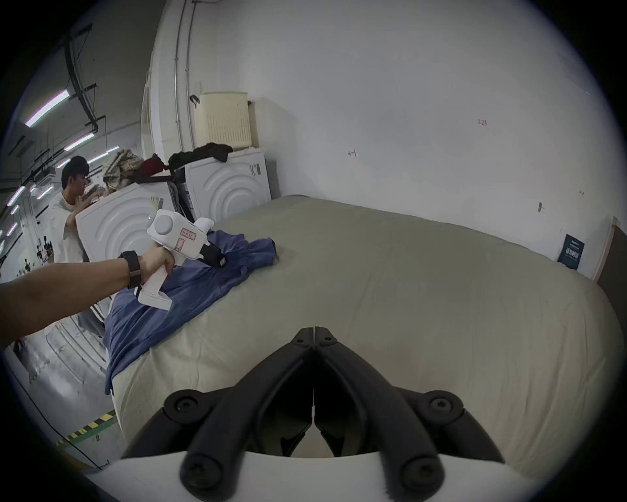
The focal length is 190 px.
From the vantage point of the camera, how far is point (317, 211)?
836 millimetres

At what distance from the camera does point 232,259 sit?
0.474m

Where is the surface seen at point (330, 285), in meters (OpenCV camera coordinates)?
(0.037, 0.075, 0.400)

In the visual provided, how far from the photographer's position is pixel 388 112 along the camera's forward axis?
0.661 meters

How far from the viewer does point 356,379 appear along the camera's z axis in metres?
0.061

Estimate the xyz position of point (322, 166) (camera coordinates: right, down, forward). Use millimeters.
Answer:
(54, -504, 1036)

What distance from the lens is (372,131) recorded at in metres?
0.754

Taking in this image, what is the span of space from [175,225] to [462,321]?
21.82 inches

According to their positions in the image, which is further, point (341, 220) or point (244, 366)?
point (341, 220)

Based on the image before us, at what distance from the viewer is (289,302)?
36.5cm

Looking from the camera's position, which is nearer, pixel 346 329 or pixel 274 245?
pixel 346 329

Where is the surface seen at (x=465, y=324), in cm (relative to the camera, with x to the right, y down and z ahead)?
(28.6, 13.7, 25.4)

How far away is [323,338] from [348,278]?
330 mm

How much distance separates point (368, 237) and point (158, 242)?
0.559 meters

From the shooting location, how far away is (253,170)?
1.096 m

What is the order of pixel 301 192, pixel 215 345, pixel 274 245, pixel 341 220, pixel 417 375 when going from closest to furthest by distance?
1. pixel 417 375
2. pixel 215 345
3. pixel 274 245
4. pixel 341 220
5. pixel 301 192

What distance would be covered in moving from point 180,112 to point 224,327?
6.499 feet

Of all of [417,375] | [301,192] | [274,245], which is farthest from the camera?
[301,192]

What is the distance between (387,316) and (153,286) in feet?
1.445

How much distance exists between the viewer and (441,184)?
662 millimetres

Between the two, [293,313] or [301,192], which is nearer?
[293,313]

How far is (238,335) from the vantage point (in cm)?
30.0

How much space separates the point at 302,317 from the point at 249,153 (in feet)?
3.588
